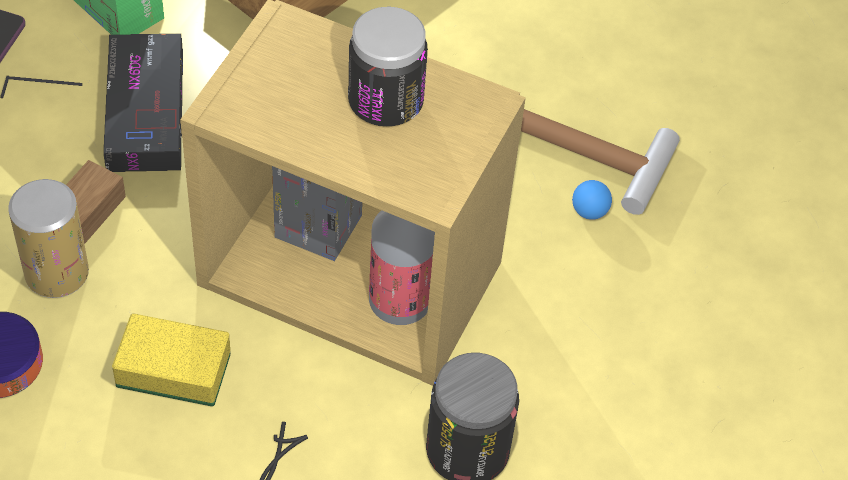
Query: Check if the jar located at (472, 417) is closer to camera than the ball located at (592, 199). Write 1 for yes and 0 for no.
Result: 1
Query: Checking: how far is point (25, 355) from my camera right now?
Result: about 1.69 m
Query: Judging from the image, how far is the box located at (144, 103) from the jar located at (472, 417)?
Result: about 0.57 m
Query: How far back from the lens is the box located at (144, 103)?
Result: about 1.89 m
